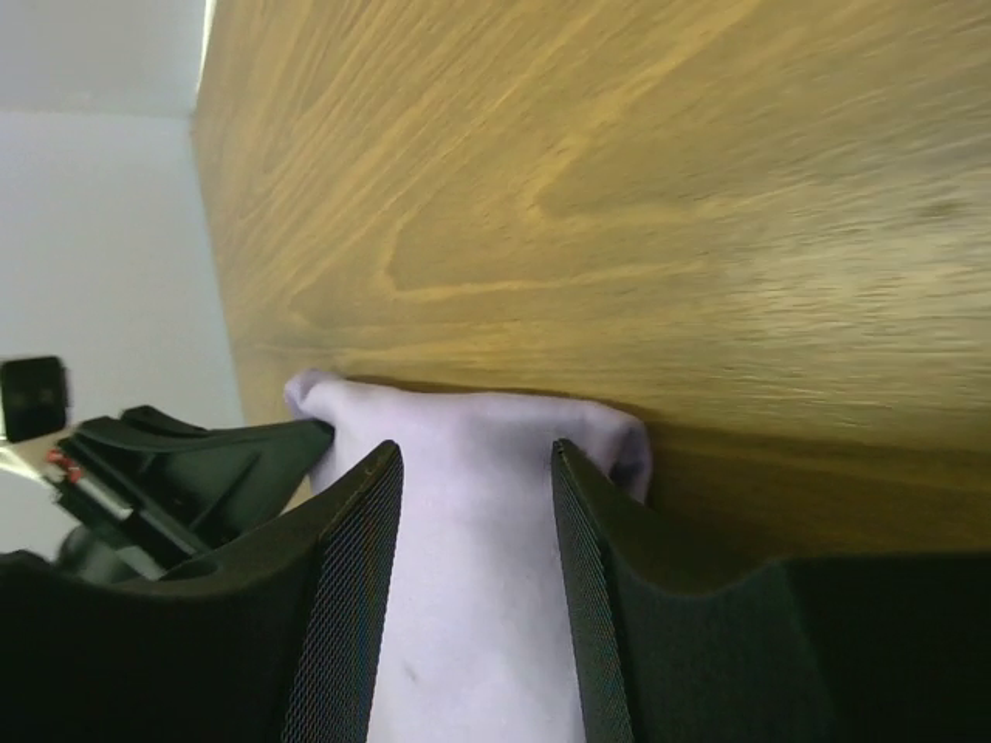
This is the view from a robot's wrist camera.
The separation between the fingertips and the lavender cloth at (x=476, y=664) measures 81 mm.
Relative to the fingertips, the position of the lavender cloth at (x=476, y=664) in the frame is lower.
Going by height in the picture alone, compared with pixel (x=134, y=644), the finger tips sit higher.
